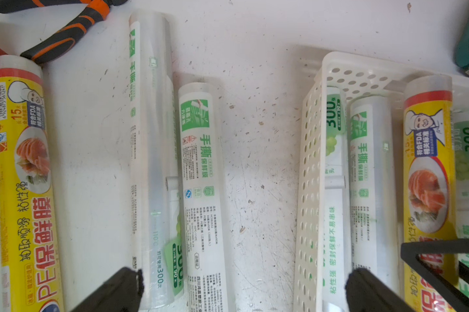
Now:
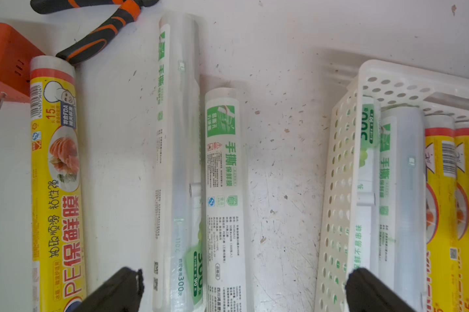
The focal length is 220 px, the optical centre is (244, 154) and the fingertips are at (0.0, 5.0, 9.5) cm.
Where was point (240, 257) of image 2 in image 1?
[218, 245]
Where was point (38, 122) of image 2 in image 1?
[3, 123]
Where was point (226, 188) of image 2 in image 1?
[203, 179]
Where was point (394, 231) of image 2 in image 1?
[375, 212]
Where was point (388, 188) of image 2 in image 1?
[367, 172]
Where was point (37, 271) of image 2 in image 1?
[7, 276]
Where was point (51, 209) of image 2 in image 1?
[20, 212]
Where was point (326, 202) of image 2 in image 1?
[300, 189]
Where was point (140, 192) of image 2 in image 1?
[115, 191]
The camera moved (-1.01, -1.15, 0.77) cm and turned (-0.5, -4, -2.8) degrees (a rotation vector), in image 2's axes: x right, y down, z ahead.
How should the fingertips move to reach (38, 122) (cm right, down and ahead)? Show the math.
Same point in image 1: (3, 123)
Lens distortion: small
Corrected for the turn = (3, 123) rotated by (0.5, 4, 2.8) degrees = (36, 113)
Disparity in y = 113 − 122 = -9 px, too small to triangulate
Depth ≈ 22.7 cm
Right of the camera = (x − centre x) × depth / focal length = (38 − 244) × 22.7 / 220 = -21.3 cm
Down from the camera = (y − centre y) × depth / focal length = (122 − 154) × 22.7 / 220 = -3.3 cm
From the fingertips = (right, down, depth) − fingertips = (-21.3, -3.3, 22.7) − (0.0, 5.0, 9.5) = (-21.3, -8.3, 13.2) cm
Would closing now pinch that exact spot? no
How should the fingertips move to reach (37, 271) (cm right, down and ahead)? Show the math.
Same point in image 1: (7, 276)
Lens distortion: small
Corrected for the turn = (7, 276) rotated by (0.5, 4, 2.8) degrees = (34, 255)
Disparity in y = 255 − 271 = -16 px
Pixels from centre = 255 − 154 = 101 px
Depth = (focal length × move down − pixels from centre × move ahead) / disparity = (220 × (-1.15) − 101 × 0.77) / (-16) = (-253 − 77.77) / (-16) = -330.77 / (-16) = 20.7 cm
Right of the camera ≈ -19.5 cm
Down from the camera ≈ 10.4 cm
From the fingertips = (right, down, depth) − fingertips = (-19.5, 10.4, 20.7) − (0.0, 5.0, 9.5) = (-19.5, 5.4, 11.2) cm
Would closing now pinch that exact spot? no
